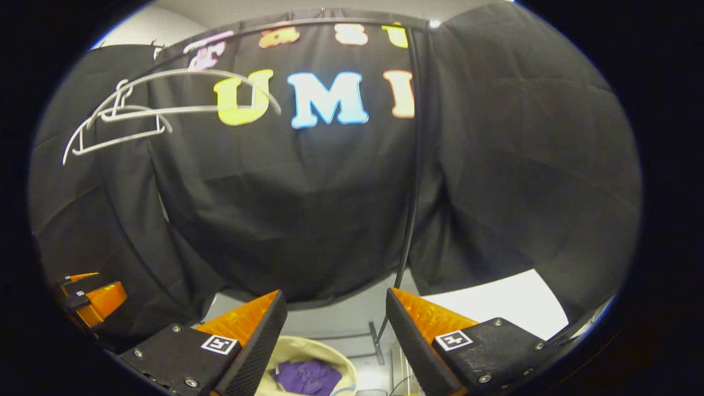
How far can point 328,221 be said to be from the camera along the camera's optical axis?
986mm

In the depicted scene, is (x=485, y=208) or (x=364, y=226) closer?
(x=485, y=208)

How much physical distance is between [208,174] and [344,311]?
4.064ft

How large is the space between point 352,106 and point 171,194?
1034 mm

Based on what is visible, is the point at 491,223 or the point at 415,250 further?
the point at 415,250

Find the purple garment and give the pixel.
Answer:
(306, 377)

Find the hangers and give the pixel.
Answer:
[126, 116]

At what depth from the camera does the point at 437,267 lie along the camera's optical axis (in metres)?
1.07

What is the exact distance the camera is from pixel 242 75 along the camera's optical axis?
720mm

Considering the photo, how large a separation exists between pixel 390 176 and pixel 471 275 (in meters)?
0.67

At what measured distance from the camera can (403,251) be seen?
44.7 cm

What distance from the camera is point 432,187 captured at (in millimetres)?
1053

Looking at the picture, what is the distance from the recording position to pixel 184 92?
0.67m

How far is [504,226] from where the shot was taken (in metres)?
0.62

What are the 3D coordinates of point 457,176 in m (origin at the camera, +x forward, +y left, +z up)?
(0.897, -0.509, 0.116)

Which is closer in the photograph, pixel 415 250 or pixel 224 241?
pixel 224 241

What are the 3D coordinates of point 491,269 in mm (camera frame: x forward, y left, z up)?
(656, -574, -321)

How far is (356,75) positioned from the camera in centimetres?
80.3

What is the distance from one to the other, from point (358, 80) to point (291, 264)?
3.661 feet
